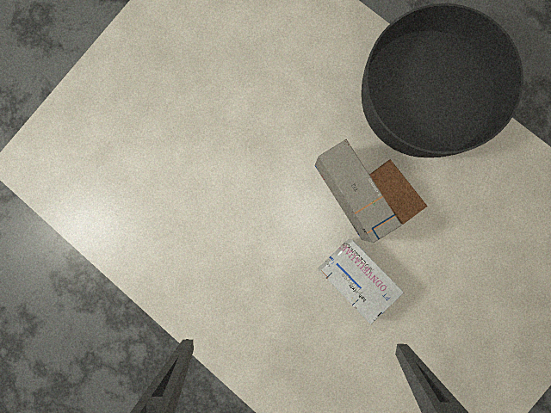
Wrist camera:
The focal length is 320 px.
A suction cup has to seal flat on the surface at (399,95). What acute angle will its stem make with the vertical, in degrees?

0

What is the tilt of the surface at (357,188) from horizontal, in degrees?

0

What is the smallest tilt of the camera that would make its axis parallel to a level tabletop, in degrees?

86

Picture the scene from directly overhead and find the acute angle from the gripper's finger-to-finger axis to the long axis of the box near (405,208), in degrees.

52

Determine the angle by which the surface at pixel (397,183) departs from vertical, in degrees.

90

